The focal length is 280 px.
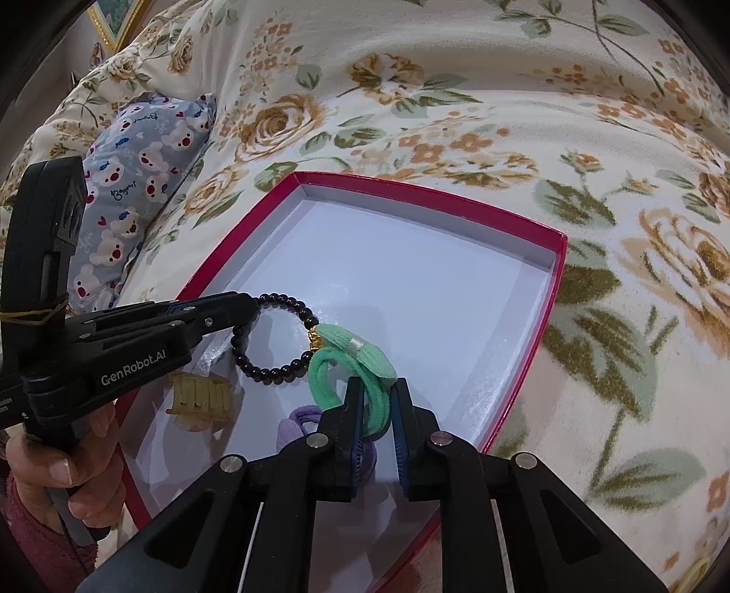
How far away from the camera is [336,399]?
0.404 feet

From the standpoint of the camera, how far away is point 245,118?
0.37m

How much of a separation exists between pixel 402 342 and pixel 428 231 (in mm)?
74

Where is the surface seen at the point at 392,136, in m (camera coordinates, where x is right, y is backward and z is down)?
(0.024, -0.263, -0.191)

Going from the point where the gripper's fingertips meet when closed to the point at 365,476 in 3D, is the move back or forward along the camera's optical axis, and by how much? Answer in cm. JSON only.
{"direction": "back", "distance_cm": 2.2}

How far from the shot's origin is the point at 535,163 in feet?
0.58

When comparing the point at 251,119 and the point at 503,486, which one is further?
the point at 251,119

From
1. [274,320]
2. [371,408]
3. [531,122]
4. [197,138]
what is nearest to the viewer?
[371,408]

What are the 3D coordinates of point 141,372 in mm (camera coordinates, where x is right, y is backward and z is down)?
(-89, -80, 23)

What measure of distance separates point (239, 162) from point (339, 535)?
19.44 inches

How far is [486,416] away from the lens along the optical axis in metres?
0.11

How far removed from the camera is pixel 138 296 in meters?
0.32

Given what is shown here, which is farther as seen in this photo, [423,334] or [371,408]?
[423,334]

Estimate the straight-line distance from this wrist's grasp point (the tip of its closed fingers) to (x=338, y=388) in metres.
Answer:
0.02

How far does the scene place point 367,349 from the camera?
0.384 ft

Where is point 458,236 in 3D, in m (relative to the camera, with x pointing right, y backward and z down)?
(0.054, -0.160, -0.046)

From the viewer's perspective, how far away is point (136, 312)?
0.434 feet

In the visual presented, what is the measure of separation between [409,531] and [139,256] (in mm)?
602

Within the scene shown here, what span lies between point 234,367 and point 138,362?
0.283 feet

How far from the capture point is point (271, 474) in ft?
0.22

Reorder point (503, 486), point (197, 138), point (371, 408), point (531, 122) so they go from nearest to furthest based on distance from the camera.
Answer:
1. point (503, 486)
2. point (371, 408)
3. point (531, 122)
4. point (197, 138)

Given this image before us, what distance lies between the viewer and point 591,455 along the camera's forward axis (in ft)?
0.28

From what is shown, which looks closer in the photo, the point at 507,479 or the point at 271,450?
the point at 507,479

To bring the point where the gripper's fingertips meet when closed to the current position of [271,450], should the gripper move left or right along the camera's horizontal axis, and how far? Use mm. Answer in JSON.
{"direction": "left", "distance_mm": 54}

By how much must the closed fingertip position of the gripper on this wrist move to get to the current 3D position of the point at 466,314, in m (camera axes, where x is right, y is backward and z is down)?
(0.048, -0.008, -0.035)

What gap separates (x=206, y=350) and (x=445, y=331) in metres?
0.16

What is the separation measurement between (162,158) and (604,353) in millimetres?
701
